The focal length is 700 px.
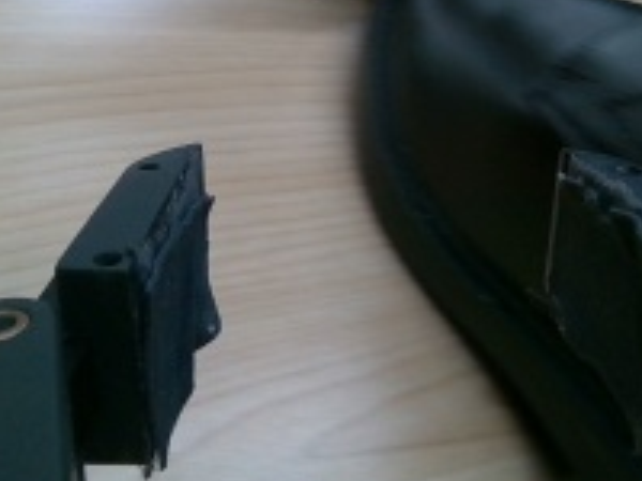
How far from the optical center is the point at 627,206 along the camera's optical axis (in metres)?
0.087

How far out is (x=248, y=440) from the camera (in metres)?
0.149

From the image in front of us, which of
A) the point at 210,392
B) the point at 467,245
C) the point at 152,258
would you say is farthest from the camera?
the point at 467,245

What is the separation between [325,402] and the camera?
0.526 feet

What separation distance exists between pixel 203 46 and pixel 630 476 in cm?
17.7

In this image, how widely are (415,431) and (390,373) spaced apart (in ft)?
0.049

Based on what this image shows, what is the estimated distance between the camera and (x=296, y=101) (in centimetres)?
22.9

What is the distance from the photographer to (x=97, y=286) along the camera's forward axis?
0.229 ft

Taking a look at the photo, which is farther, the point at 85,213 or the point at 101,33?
the point at 101,33

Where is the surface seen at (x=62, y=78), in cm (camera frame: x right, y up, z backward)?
(-7.6, 4.8, -20.1)

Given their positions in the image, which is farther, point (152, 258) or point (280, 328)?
point (280, 328)

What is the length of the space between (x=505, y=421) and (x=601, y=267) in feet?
0.297

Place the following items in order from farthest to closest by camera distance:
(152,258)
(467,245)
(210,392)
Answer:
1. (467,245)
2. (210,392)
3. (152,258)

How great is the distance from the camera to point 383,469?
0.154 meters

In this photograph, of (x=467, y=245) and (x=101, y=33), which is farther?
(x=101, y=33)

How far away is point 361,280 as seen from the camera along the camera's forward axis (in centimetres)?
18.7

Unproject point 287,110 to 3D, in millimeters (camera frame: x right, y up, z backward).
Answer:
(-11, 42, -224)

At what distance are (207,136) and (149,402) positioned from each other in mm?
138

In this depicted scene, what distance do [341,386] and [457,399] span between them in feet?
0.098

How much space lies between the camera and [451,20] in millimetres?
217

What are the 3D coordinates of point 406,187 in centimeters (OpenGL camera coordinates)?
(2.4, 1.5, -19.9)

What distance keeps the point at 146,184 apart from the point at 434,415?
0.344 feet

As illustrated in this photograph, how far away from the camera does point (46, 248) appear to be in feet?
0.534
